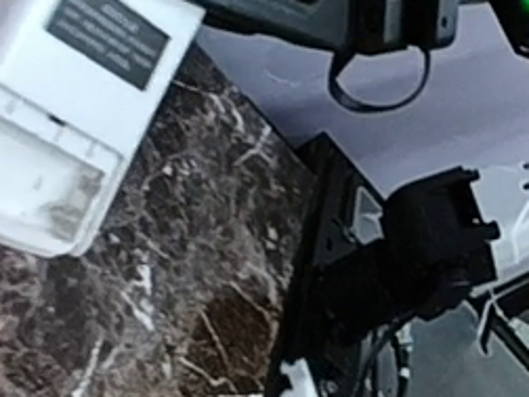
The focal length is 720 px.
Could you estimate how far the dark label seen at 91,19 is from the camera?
17.1 centimeters
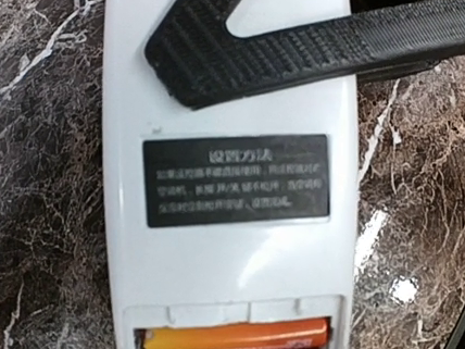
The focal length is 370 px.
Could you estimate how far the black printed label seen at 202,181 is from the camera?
7.1 centimeters
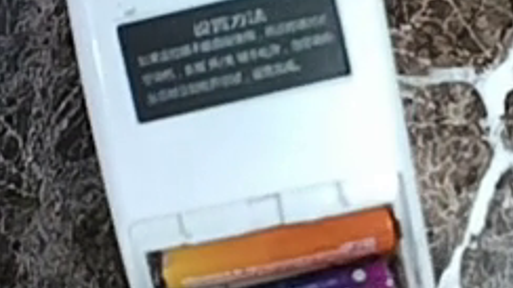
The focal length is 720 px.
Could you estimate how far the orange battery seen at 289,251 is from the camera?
12.1 centimeters
